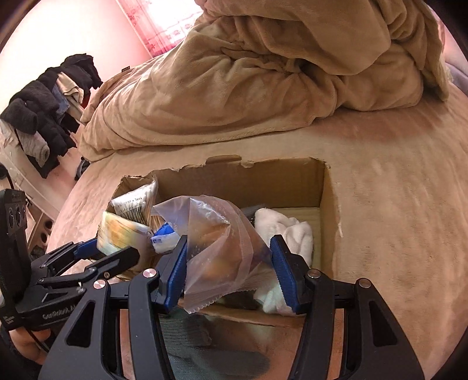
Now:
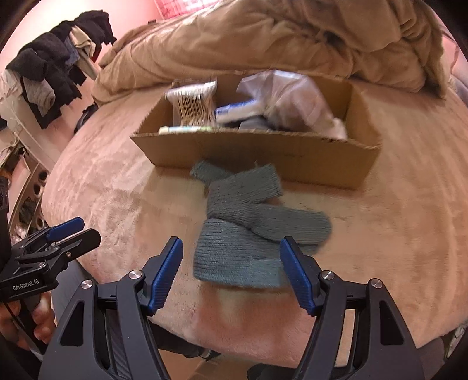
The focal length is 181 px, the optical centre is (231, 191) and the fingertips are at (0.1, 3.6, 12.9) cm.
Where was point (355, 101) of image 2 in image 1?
[326, 192]
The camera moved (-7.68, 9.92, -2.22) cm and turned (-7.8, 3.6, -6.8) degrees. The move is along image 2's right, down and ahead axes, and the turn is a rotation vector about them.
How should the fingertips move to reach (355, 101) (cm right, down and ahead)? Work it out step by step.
Same point in image 1: (326, 192)
Lens distortion: too large to triangulate
Depth by eye: about 15.6 cm
Right of the camera: about 14.6 cm
Down from the camera: about -10.6 cm
From the fingertips = (right, down, depth) - fingertips = (14.6, -10.6, 15.6) - (0.1, 3.6, 12.9) = (14.5, -14.2, 2.7) cm
If I closed now, would that point be between the fingertips? no
